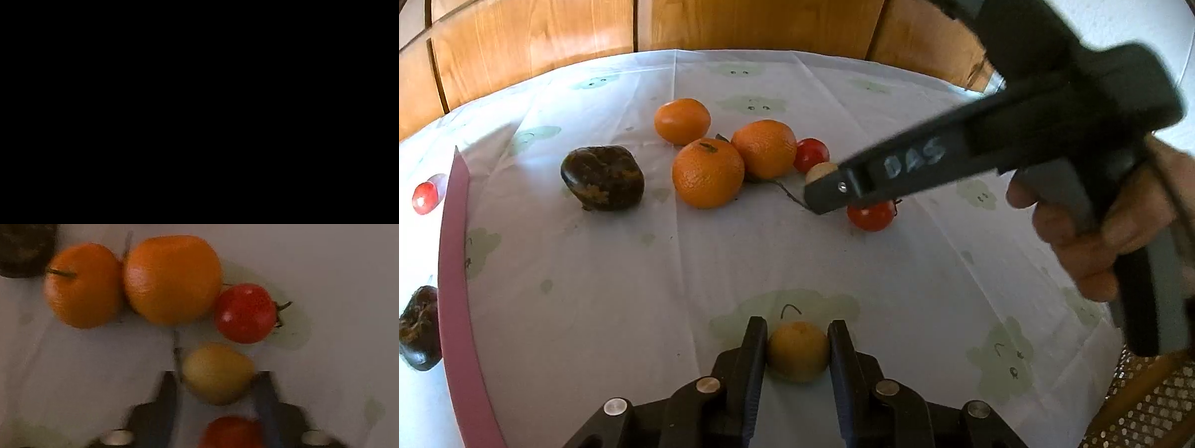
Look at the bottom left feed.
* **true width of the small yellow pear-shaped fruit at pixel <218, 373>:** 2.6 cm.
